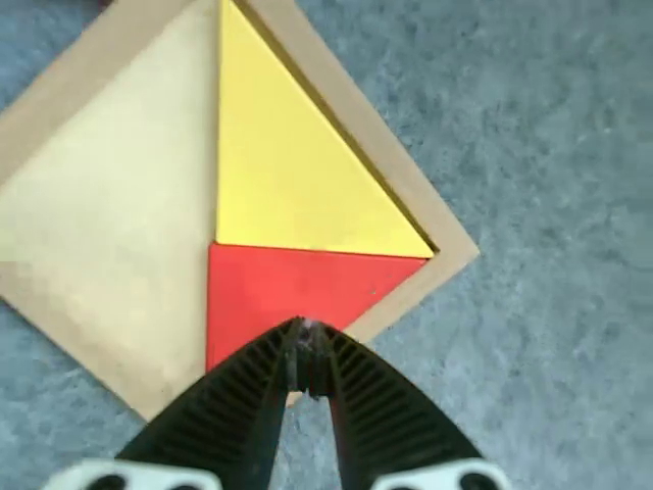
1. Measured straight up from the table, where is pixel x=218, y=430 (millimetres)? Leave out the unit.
70
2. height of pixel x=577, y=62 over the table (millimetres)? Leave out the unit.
0
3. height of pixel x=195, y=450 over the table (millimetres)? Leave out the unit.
75
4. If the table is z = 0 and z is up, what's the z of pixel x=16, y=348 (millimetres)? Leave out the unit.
0
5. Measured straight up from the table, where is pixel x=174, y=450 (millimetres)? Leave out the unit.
75
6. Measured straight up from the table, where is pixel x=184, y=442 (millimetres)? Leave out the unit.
73
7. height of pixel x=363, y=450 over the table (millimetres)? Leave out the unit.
74
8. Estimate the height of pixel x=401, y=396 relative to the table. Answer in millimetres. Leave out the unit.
61
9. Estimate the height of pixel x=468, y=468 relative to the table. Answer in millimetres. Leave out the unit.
85
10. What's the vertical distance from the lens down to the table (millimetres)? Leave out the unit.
146
